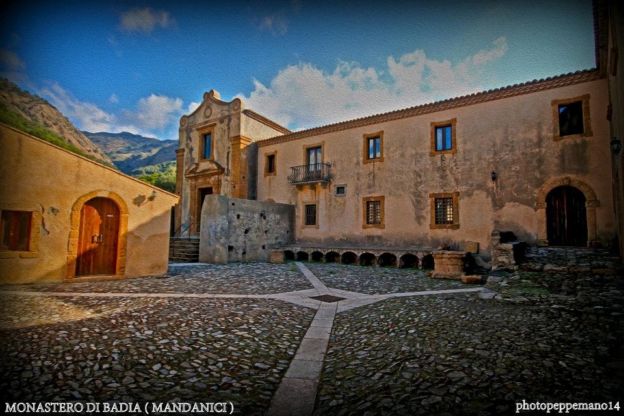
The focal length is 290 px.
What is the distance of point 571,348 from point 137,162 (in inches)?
2872

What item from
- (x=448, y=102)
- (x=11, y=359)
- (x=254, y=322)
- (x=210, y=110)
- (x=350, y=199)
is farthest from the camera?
(x=210, y=110)

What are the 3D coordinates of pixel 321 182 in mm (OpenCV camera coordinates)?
(563, -1534, 17266)

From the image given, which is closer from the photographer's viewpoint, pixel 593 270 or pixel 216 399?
pixel 216 399

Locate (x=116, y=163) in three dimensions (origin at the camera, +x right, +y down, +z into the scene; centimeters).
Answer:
(-3914, -892, 5791)

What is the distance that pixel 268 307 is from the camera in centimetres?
618

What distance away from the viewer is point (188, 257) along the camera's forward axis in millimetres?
14367

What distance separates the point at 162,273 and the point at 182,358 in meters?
7.54

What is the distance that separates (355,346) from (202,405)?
2.25 meters

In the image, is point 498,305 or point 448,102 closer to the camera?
point 498,305

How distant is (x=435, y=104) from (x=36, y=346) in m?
15.8

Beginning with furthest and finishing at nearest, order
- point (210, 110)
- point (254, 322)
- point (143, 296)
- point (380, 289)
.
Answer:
point (210, 110) > point (380, 289) > point (143, 296) > point (254, 322)

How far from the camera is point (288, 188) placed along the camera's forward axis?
18.9 metres

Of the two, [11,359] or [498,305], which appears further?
[498,305]

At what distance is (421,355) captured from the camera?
3.69 meters

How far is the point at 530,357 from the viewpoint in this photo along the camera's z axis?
3443 mm

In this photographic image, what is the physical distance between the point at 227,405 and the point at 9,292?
7.74m

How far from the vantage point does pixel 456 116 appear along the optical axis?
547 inches

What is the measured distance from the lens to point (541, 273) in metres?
8.09

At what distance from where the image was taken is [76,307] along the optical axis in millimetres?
5727

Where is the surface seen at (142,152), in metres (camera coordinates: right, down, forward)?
(-39.84, -13.08, 68.00)

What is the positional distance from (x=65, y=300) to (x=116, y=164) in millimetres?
62192

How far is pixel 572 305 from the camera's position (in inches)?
216
